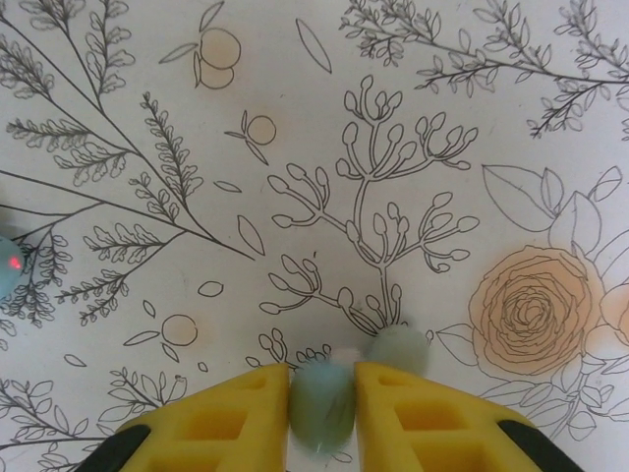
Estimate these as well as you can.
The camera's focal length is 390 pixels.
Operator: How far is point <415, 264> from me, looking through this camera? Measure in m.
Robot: 0.102 m.
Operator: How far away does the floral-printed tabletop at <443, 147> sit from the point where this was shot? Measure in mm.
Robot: 97 mm.
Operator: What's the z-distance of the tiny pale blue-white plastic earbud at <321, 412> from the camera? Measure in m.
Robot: 0.086 m.
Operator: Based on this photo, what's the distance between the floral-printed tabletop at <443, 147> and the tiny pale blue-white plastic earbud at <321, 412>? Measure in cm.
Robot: 7.0 cm.
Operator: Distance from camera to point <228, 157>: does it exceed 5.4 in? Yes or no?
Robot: No.
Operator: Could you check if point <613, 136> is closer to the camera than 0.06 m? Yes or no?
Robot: No.
